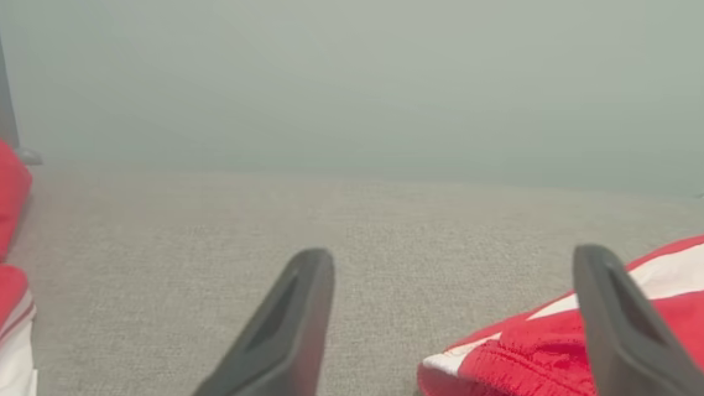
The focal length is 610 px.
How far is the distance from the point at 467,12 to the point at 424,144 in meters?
0.18

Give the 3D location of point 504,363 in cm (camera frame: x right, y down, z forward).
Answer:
(6.2, 6.8, 24.3)

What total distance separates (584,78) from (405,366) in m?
0.61

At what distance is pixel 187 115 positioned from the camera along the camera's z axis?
81.0 centimetres

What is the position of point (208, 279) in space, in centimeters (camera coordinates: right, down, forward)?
(-7.9, 4.6, 36.2)

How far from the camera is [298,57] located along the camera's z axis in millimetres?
775

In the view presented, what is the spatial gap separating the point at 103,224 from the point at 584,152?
63.7cm

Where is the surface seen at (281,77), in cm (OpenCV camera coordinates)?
(-8.4, -14.9, 78.5)

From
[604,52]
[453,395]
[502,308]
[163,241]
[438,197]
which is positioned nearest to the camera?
[453,395]

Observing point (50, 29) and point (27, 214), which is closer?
point (27, 214)

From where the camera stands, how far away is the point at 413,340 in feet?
1.03

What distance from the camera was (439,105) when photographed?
0.80m

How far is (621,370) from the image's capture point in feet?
0.25

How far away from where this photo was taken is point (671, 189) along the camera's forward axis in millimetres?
846

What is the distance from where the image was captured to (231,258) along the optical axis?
38.3 cm

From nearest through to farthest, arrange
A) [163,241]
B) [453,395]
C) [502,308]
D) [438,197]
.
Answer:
[453,395]
[502,308]
[163,241]
[438,197]

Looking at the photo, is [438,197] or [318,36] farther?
[318,36]

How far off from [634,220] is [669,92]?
0.41 meters

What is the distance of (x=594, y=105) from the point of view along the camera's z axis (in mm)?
793

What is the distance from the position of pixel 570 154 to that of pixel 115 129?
596mm

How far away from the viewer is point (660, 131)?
31.84 inches

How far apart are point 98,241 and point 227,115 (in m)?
0.43

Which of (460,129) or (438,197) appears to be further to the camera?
(460,129)
